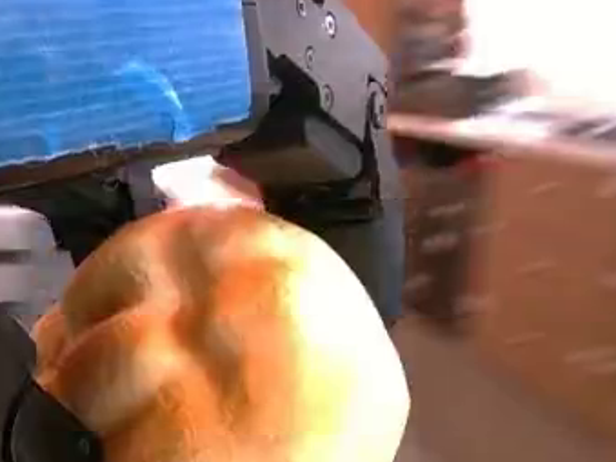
Give me the range from the camera to the surface at [516, 55]. (Unit: metres)

2.83

depth of the surface at [567, 171]
(Unit: metres)

2.27

Is the distance from the camera to the surface at [569, 335] smaller than the distance from the camera to the surface at [426, 131]? Answer yes or no.

yes

